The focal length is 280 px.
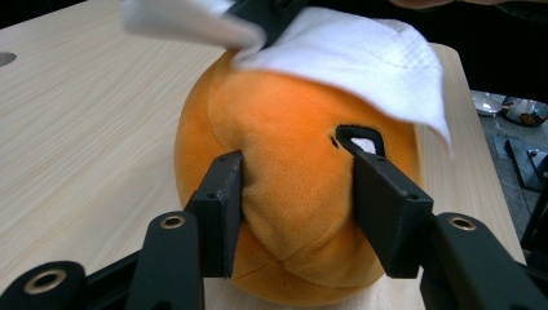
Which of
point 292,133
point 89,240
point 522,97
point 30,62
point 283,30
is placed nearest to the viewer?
point 292,133

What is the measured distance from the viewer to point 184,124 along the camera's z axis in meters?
0.110

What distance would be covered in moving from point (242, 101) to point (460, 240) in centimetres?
7.3

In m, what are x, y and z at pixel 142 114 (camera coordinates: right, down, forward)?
(-0.116, -0.036, 0.249)

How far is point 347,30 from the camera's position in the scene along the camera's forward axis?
129 mm

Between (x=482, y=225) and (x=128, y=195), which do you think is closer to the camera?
(x=482, y=225)

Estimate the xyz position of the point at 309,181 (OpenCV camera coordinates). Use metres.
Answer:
(0.011, 0.008, 0.087)

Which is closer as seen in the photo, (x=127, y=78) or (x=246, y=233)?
(x=246, y=233)

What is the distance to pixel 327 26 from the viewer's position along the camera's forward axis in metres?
0.129

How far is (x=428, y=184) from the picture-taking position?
0.197 m

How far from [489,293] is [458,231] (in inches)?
0.72

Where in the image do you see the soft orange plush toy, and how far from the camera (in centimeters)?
[291, 187], 8.6 centimeters

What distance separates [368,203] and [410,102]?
2.07 inches

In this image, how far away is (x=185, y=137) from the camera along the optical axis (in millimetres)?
106

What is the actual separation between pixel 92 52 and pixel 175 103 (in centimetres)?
16.9

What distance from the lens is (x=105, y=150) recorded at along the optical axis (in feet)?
0.707

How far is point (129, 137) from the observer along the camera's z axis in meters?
0.227

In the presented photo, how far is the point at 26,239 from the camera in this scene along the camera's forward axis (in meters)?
0.160
